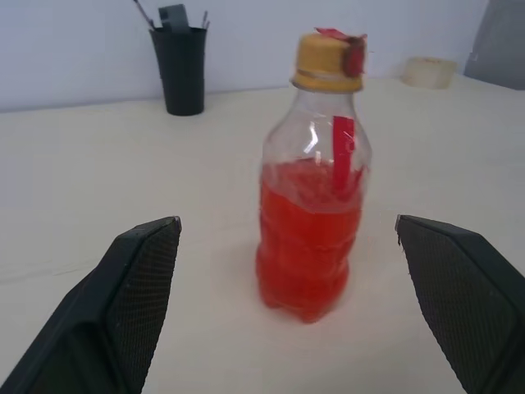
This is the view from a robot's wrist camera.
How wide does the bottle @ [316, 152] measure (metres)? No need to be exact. 0.05 m
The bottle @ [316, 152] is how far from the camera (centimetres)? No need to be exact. 15 cm
